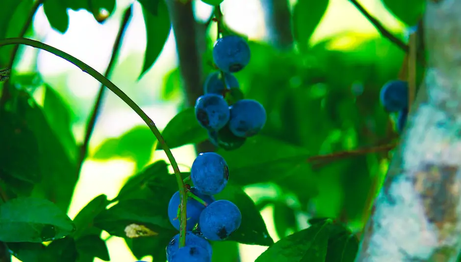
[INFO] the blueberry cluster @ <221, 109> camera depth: 27.6 cm
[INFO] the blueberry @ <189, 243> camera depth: 23.2 cm
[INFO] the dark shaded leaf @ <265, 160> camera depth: 31.0 cm
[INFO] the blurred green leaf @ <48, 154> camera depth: 34.8 cm
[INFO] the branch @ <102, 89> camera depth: 34.5 cm
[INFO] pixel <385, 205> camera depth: 21.9 cm
